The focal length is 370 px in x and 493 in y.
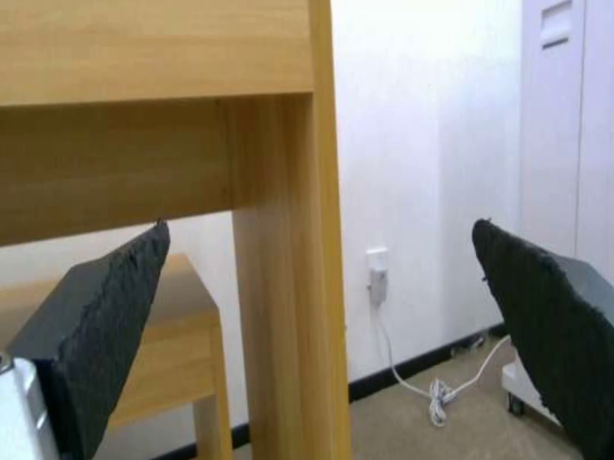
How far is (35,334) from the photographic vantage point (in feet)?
0.246

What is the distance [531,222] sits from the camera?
0.925 metres

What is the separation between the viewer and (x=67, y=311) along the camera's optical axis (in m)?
0.080

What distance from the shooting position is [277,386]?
52.5 cm

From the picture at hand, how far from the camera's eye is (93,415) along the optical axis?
80 mm

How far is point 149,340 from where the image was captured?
1.372ft

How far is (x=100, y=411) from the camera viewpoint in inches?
3.28

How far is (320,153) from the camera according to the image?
1.122 feet

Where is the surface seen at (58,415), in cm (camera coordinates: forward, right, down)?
(7.2, -5.0, 2.8)

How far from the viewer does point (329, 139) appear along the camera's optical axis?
1.125 feet
